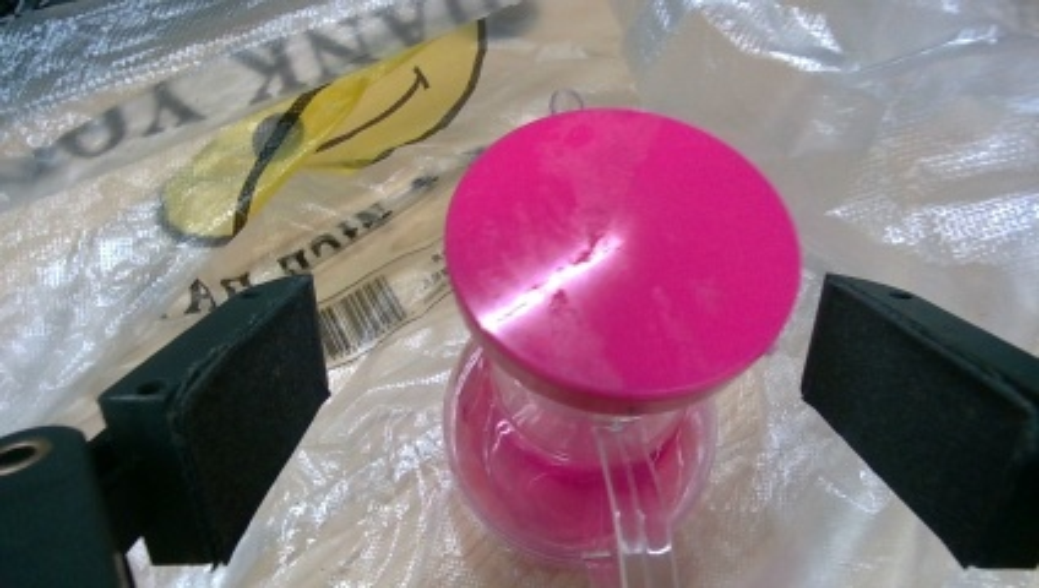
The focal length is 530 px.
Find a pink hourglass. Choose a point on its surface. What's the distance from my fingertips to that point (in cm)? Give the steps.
Where the fingertips would meet: pixel (567, 303), depth ~ 11.2 cm
Pink hourglass: pixel (626, 260), depth ~ 6.3 cm
Ahead = object depth - fingertip depth = 6.3 - 11.2 = -4.9 cm
Right of the fingertips ~ 0.3 cm
Down from the fingertips ~ -0.6 cm
Total distance = sqrt(ahead**2 + right**2 + down**2) = sqrt((-4.9)**2 + 0.3**2 + (-0.6)**2) = 4.9 cm
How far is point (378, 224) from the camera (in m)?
0.211
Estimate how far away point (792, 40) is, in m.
0.107
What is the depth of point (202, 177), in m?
0.164
